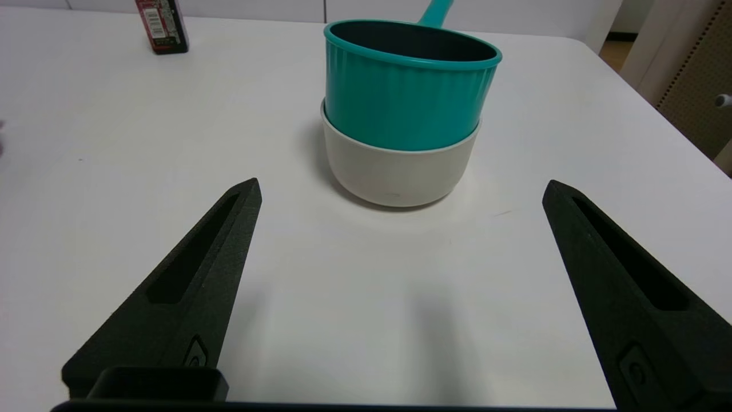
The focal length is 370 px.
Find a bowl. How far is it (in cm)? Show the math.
Position in the image: (394, 172)
Edges: (327, 155), (465, 168)
Size in the image = sqrt((465 - 327)^2 + (168 - 155)^2) = 139 px
Actual size: about 9.4 cm
Depth = focal length * actual size / size in the image = 370 * 9.4 / 139 = 25.0 cm
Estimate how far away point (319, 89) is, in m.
0.41
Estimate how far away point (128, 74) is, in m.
0.42
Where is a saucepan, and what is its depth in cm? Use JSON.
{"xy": [406, 97], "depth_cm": 20.0}
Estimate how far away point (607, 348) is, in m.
0.09
